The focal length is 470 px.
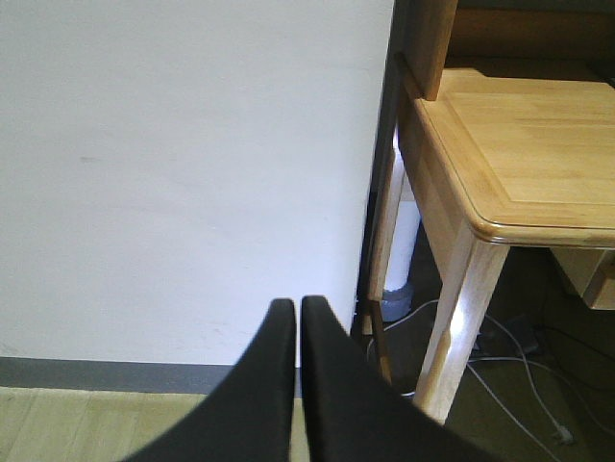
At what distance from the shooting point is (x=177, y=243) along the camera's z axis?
0.86 meters

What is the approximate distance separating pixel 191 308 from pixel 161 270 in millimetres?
110

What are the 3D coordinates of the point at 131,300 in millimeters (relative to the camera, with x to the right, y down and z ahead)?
(-329, 179, 949)

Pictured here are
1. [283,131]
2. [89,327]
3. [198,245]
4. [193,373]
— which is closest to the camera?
[283,131]

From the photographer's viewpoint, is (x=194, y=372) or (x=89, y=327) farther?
(x=194, y=372)

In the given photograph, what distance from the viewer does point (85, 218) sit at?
832 mm

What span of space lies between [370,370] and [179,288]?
886mm

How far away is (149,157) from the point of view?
76.0cm

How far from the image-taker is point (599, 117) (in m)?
0.67

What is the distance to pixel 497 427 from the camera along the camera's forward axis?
1093 mm

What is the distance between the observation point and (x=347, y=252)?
0.87 metres

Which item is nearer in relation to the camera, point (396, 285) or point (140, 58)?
point (140, 58)

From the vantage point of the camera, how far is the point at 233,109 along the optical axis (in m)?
0.71

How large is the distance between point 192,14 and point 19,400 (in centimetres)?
95.4

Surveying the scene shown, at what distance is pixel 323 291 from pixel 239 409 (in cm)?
87.0

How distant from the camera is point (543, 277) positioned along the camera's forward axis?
1.51 m

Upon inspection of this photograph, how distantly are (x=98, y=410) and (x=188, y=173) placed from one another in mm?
628

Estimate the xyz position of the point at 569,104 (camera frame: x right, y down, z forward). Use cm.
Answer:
(40.0, -15.5, 70.3)

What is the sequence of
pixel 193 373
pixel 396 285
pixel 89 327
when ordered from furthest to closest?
pixel 396 285 → pixel 193 373 → pixel 89 327

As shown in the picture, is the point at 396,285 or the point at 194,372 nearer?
the point at 194,372

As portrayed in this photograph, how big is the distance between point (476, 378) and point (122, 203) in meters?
0.95

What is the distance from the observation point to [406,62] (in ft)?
2.61

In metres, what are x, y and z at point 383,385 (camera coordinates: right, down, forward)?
(0.014, 0.029, 0.078)
